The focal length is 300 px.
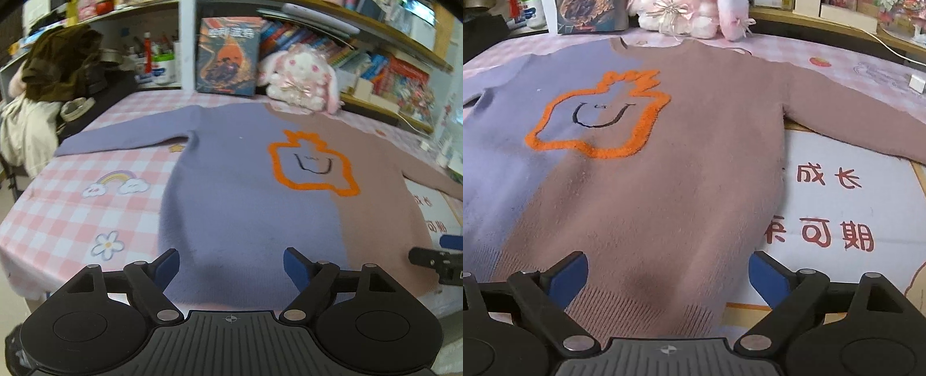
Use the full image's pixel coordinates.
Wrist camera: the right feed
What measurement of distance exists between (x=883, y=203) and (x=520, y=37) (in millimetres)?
849

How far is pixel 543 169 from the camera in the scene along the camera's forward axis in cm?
23.9

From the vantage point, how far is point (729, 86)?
1.104ft

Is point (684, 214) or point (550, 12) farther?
point (550, 12)

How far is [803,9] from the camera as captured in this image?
50.1cm

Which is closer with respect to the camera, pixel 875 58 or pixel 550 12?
pixel 875 58

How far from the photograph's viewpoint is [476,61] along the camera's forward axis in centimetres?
50.9

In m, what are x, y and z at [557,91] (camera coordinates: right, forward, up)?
(-0.175, 0.344, 0.126)

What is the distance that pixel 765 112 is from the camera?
29.6cm

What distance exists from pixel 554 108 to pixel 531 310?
0.303m

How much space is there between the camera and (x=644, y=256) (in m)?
0.183

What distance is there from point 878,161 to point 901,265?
12.0 cm

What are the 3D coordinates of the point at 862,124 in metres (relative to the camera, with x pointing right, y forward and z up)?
(0.189, 0.294, 0.069)

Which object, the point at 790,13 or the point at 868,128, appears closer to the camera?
the point at 868,128

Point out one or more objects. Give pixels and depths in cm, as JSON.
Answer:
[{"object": "sweater", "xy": [652, 190], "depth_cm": 22.5}, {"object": "printed desk cover", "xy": [830, 214], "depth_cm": 21.8}, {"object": "bunny", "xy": [685, 4], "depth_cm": 44.2}]

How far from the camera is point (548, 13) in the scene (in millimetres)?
545

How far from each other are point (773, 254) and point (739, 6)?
1.393 ft

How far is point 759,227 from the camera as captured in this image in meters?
0.196
